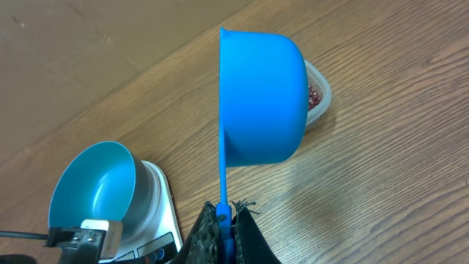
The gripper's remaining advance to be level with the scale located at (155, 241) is 20 cm.
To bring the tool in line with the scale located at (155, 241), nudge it left.
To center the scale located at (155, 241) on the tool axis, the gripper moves 12 cm left and 25 cm down.
